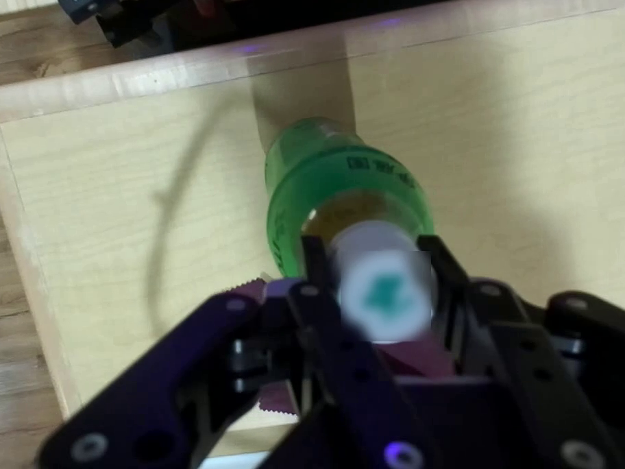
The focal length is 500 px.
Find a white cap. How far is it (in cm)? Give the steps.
Position in the image: (378, 260)
Edge pixels: (372, 220), (397, 341)
Size in the image = sqrt((397 - 372)**2 + (341 - 220)**2) = 124 px
Actual size ~ 3.7 cm
Depth = focal length * actual size / size in the image = 500 * 3.7 / 124 = 14.9 cm
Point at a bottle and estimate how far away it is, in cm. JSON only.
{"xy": [348, 199], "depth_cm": 17.6}
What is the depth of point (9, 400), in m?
1.34
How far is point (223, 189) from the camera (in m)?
0.36
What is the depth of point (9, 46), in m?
1.17
